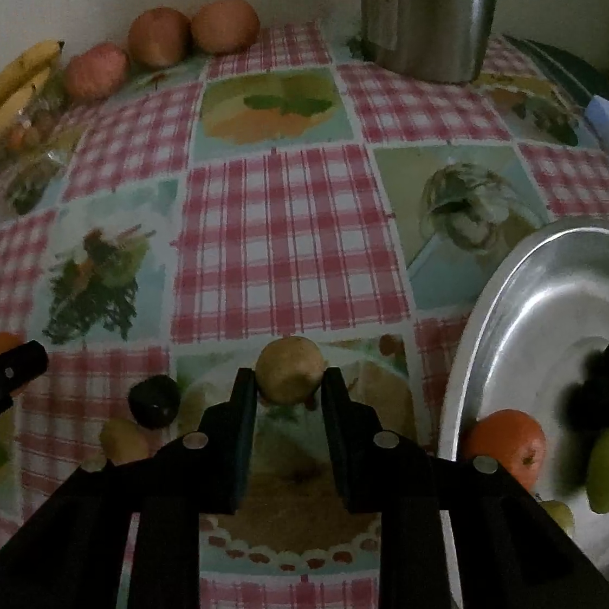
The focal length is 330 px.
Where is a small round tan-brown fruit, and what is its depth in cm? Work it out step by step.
Pixel: (291, 366)
Endpoints: (256, 376), (325, 364)
Size in the image = √((325 − 256)² + (376 − 364)²) = 70 px
Real size ≈ 2.4 cm
Depth = focal length × real size / size in the image = 330 × 2.4 / 70 = 11.3 cm
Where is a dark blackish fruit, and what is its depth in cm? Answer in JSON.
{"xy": [155, 398], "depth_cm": 14.1}
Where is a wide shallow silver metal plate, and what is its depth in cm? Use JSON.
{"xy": [517, 322], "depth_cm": 14.3}
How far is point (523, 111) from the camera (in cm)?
21.0
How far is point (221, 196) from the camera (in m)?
0.205
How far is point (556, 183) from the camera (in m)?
0.177
